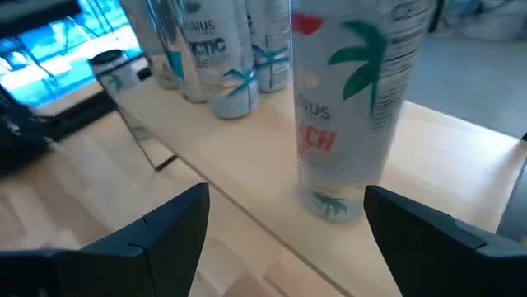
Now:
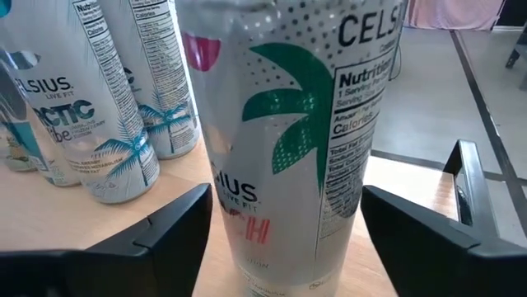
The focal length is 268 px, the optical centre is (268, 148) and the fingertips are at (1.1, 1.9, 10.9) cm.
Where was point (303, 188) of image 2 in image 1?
[360, 111]
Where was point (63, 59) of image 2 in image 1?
[213, 8]
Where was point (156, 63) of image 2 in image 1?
[270, 12]
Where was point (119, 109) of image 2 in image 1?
[241, 47]
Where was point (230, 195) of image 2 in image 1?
[311, 116]
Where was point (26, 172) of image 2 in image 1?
[170, 89]
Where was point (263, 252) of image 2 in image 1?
[327, 158]
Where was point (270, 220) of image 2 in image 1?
[336, 133]
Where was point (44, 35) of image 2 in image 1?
out of view
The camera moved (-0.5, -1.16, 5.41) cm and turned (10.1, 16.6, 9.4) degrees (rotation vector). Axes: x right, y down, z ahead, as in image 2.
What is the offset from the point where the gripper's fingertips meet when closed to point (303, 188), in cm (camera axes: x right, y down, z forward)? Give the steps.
Same point in image 1: (360, 111)
Lens distortion: small
With the camera's turn undone = (360, 111) rotated by (-10.1, -16.6, -9.4) degrees = (276, 152)
Parallax in y = 152 − 188 = -36 px
Pixels from centre = 152 − 148 = 4 px
Depth = (focal length × move down − pixels from centre × move ahead) ÷ parallax = (268 × (-1.16) − 4 × 5.41) ÷ (-36) = (-310.88 − 21.64) ÷ (-36) = -332.52 ÷ (-36) = 9.2 cm
Right of the camera = (x − centre x) × depth ÷ focal length = (303 − 268) × 9.2 ÷ 268 = 1.2 cm
Down from the camera = (y − centre y) × depth ÷ focal length = (188 − 148) × 9.2 ÷ 268 = 1.4 cm
Offset = (right, down, depth) − fingertips = (1.2, 1.4, 9.2) − (1.1, 1.9, 10.9) = (0.1, -0.5, -1.7) cm
Would closing now pinch that exact spot? maybe
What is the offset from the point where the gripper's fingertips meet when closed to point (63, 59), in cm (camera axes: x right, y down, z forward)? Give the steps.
Same point in image 1: (213, 8)
Lens distortion: small
With the camera's turn undone = (213, 8) rotated by (-10.1, -16.6, -9.4) degrees = (112, 69)
Parallax in x = 112 − 63 = 49 px
Pixels from centre = 112 − 268 = -156 px
Depth = (focal length × move right − pixels from centre × move ahead) ÷ parallax = (268 × (-0.5) − (-156) × 5.41) ÷ 49 = (-134 − (-843.96)) ÷ 49 = 709.96 ÷ 49 = 14.5 cm
Right of the camera ≈ -11.3 cm
Down from the camera ≈ -4.8 cm
Offset = (right, down, depth) − fingertips = (-11.3, -4.8, 14.5) − (1.1, 1.9, 10.9) = (-12.4, -6.7, 3.6) cm
Would closing now pinch that exact spot? no
